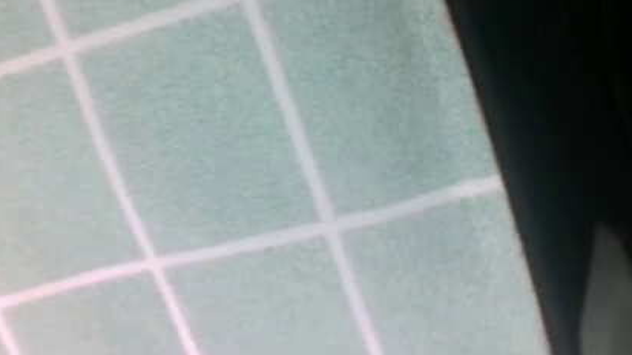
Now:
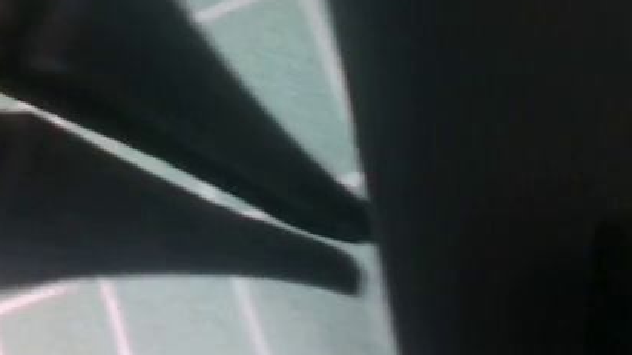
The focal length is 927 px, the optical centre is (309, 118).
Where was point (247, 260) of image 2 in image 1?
moved
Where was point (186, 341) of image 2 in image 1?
out of view
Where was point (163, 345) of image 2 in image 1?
out of view
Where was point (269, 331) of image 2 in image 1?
out of view
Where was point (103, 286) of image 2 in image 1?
out of view
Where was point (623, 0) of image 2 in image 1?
out of view
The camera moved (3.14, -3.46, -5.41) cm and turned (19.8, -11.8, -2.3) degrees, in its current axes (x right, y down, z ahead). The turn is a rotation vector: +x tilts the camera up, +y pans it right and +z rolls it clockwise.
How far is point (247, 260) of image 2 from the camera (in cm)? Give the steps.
Match in image 1: it moved, so can't triangulate
Depth by eye ≈ 16.7 cm
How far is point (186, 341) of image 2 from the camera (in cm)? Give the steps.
Match in image 1: out of view, so can't triangulate
Depth by eye ≈ 23.6 cm
